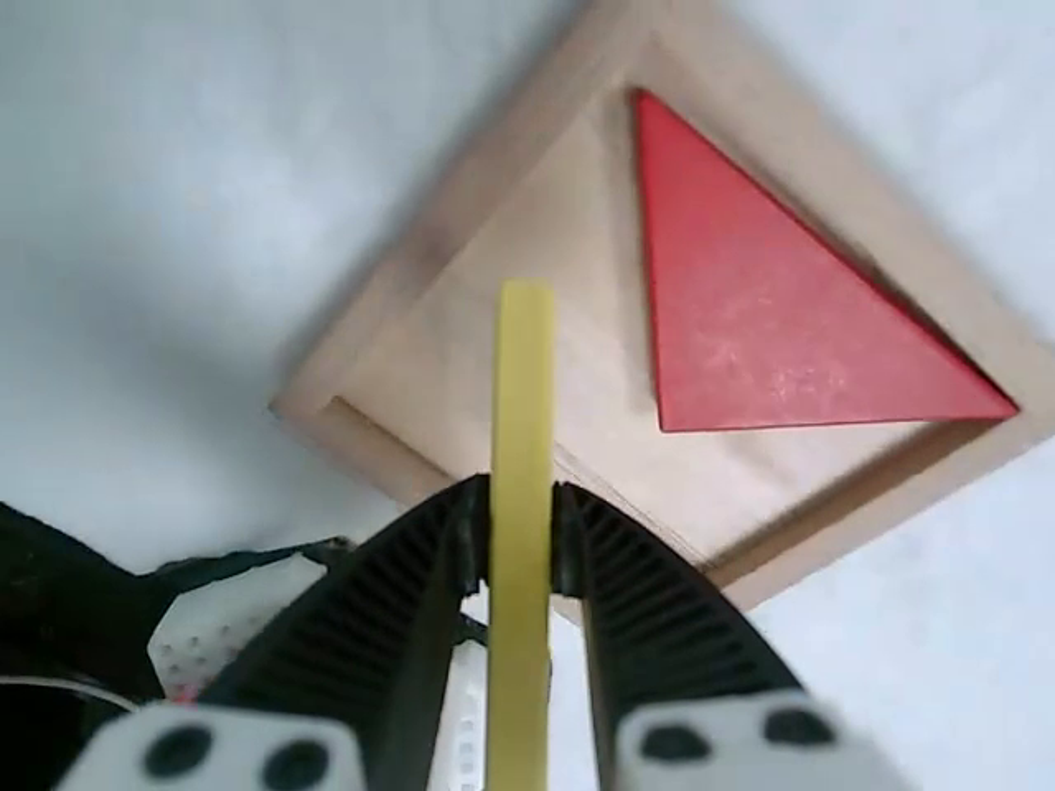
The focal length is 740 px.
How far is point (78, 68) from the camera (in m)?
0.137
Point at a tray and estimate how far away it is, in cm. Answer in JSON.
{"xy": [569, 198], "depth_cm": 14.0}
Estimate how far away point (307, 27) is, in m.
0.130
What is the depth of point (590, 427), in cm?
16.8
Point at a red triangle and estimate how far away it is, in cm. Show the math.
Position in the image: (759, 312)
Opposite edges: (681, 430), (831, 246)
Size in the image = sqrt((831 - 681)**2 + (430 - 246)**2) = 237 px
Real size ~ 4.6 cm
Depth = focal length * real size / size in the image = 740 * 4.6 / 237 = 14.4 cm
